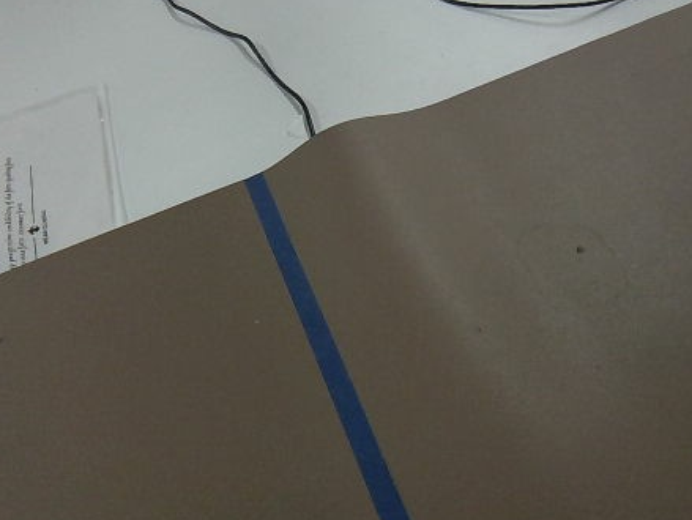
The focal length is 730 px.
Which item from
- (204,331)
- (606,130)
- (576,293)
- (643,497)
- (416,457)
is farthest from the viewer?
(606,130)

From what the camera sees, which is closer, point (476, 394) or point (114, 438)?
point (476, 394)

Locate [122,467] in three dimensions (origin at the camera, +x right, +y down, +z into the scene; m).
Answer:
(-0.089, 0.083, 0.302)

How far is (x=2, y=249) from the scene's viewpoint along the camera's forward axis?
1.715ft

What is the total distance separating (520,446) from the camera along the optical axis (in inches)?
10.83

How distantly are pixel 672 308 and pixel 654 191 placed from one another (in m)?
0.063

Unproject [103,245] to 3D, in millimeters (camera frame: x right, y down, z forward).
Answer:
(-119, -7, 371)

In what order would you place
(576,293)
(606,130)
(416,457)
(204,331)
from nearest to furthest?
(416,457)
(576,293)
(204,331)
(606,130)

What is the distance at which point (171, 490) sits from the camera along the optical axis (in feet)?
0.959

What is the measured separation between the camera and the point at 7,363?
13.46 inches

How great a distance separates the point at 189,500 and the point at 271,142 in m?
0.310

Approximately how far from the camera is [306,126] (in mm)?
546

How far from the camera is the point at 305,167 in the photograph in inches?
14.75

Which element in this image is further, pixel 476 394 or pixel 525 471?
pixel 476 394

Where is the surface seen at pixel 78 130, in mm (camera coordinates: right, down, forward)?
(-206, -101, 584)

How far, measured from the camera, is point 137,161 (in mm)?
552

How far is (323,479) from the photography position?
283 mm

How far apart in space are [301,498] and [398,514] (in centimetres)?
3.7

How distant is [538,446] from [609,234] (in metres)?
0.105

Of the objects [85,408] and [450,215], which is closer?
[85,408]

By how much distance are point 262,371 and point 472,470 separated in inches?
3.84

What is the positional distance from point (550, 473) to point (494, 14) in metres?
0.422

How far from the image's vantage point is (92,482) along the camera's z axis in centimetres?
30.1
